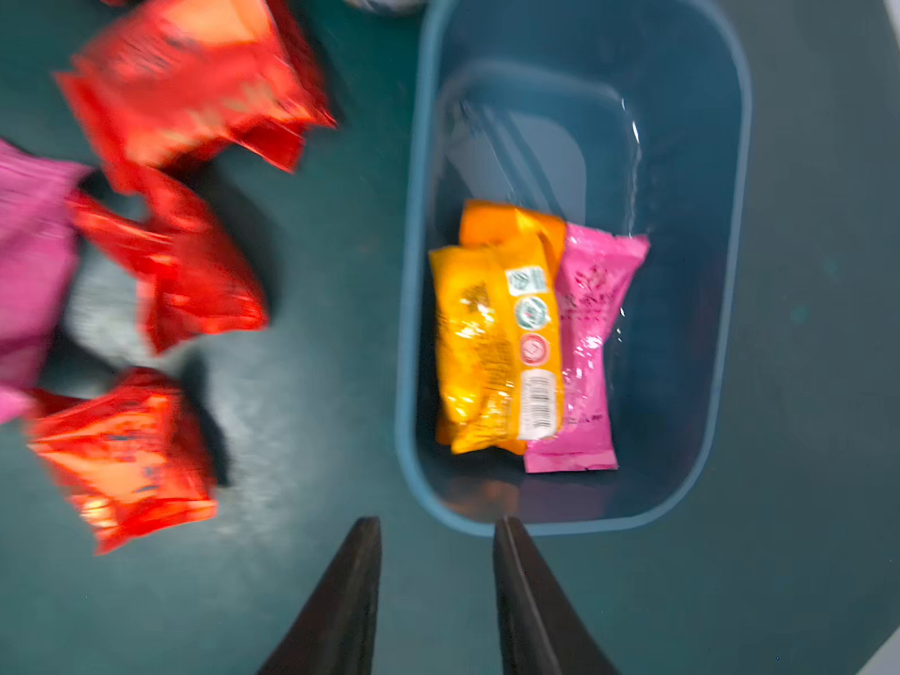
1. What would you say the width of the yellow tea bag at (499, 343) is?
2.3 inches
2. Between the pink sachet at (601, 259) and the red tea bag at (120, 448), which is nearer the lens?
the red tea bag
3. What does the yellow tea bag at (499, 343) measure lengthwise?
3.7 inches
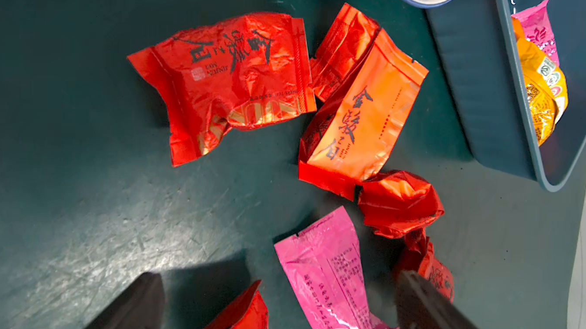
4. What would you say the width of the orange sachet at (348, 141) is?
2.2 inches
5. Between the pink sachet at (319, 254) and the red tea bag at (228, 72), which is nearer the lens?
the red tea bag
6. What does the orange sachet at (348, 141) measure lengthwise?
3.9 inches
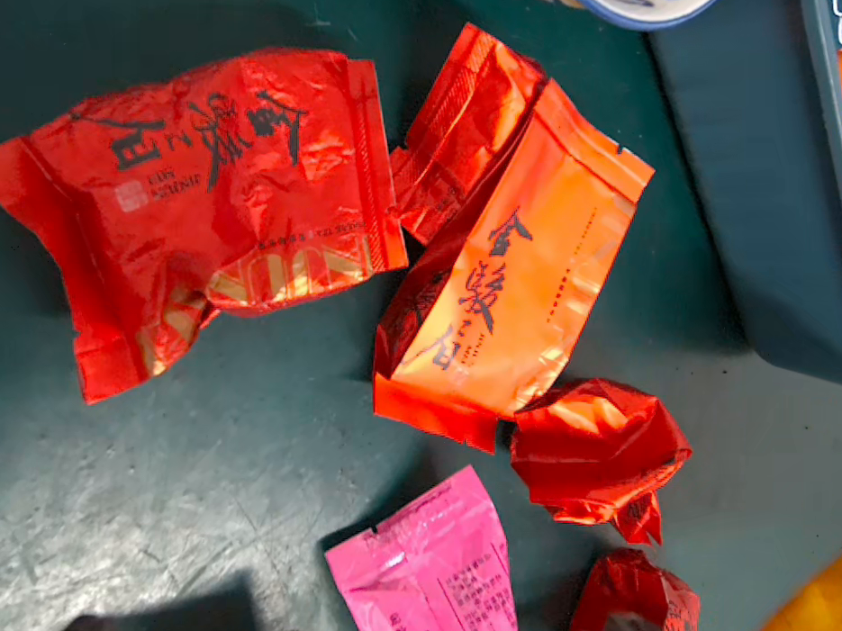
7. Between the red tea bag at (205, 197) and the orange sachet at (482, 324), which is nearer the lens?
the red tea bag
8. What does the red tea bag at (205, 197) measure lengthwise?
3.2 inches
